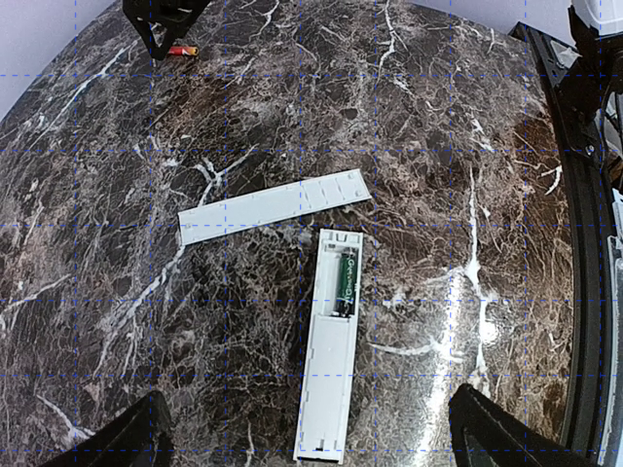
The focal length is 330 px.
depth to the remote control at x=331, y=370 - 19cm.
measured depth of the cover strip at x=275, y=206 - 25cm.
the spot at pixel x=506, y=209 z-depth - 26cm.
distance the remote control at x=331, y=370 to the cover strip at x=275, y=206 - 13cm.
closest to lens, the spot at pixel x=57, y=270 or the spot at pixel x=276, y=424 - The spot at pixel x=276, y=424.
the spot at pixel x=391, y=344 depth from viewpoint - 21cm.
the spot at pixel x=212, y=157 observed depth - 28cm.
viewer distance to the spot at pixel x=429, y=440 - 19cm.
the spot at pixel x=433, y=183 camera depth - 27cm.
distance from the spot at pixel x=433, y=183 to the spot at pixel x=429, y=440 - 20cm.
